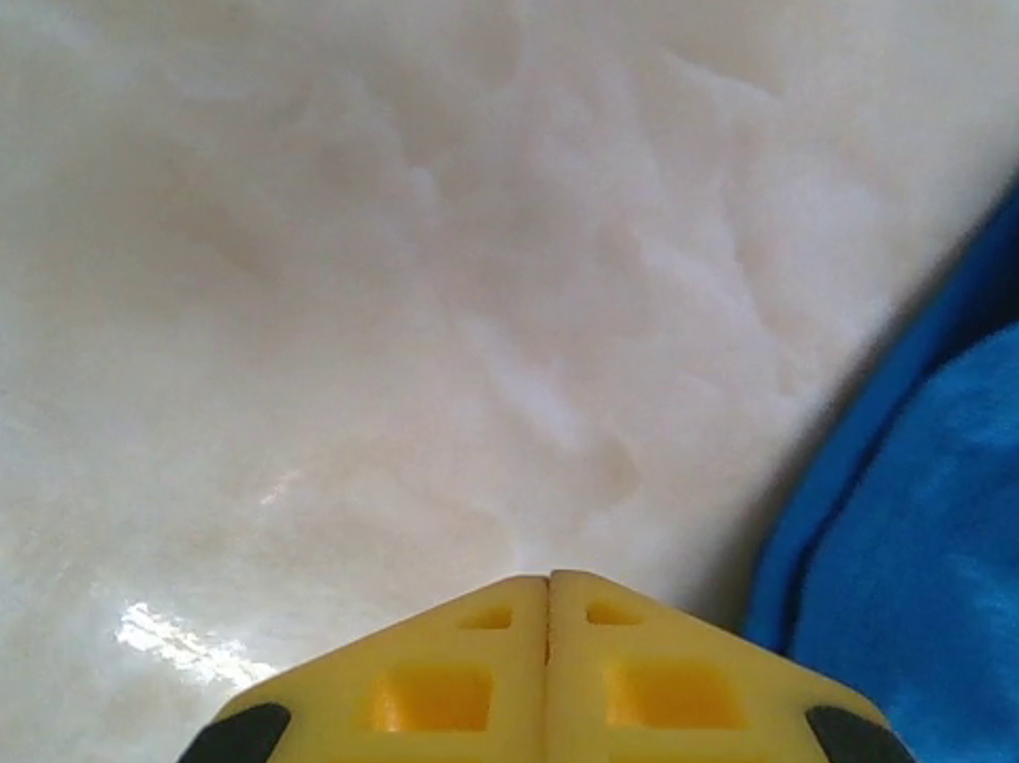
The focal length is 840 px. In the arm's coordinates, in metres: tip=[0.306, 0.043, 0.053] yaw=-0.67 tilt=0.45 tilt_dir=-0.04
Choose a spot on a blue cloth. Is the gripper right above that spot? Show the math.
Blue cloth: pixel (1000, 551)
Going straight down, the gripper lands at: (446, 479)
Error right in the picture ≈ 0.115 m
Error up in the picture ≈ -0.029 m
Picture right, in the arm's axes = (cos(yaw), sin(yaw)) = (cos(-0.67), sin(-0.67)) = (0.784, -0.621)
Picture up, in the arm's axes = (-sin(yaw), cos(yaw)) = (0.621, 0.784)
Move = error right · picture right + error up · picture up = 0.115 · (0.784, -0.621) + (-0.029) · (0.621, 0.784) = (0.072, -0.094) m
Goal = tip + move = (0.306, 0.043) + (0.072, -0.094) = (0.378, -0.051) m
Length of the move = √(0.072² + (-0.094)²) = 0.118 m
Lined up (within 0.02 m)? 0.118 ≥ 0.02, so no
